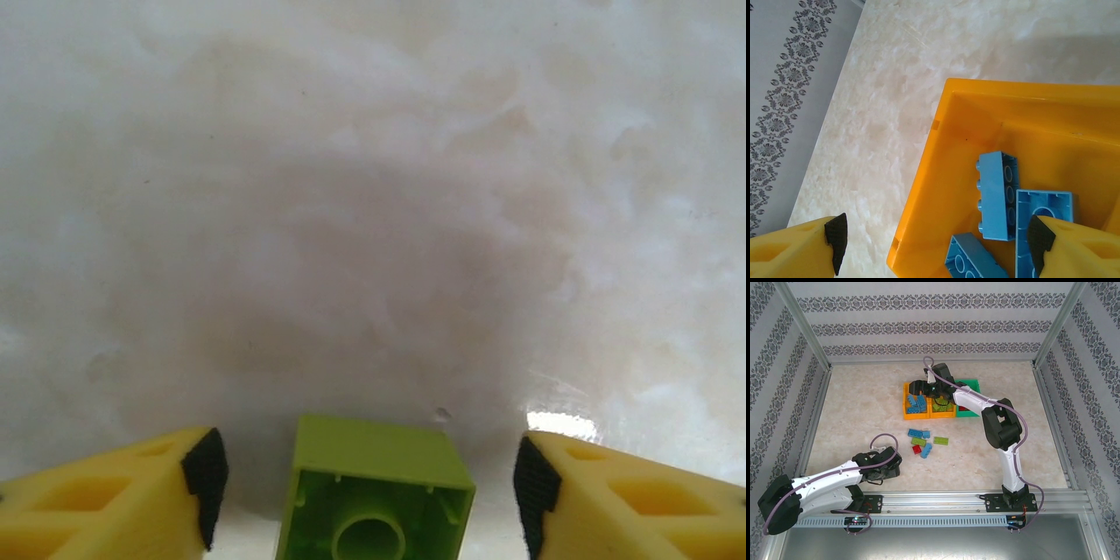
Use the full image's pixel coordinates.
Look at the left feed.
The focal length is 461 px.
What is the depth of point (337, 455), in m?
0.082
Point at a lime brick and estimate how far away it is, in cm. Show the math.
Pixel: (375, 490)
Endpoints: (289, 485), (470, 509)
Size in the image = √((470 - 289)² + (509 - 485)²) = 183 px
Actual size ≈ 3.2 cm
Distance = focal length · actual size / size in the image = 461 · 3.2 / 183 = 8.1 cm
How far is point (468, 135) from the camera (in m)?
0.091
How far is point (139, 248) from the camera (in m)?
0.088
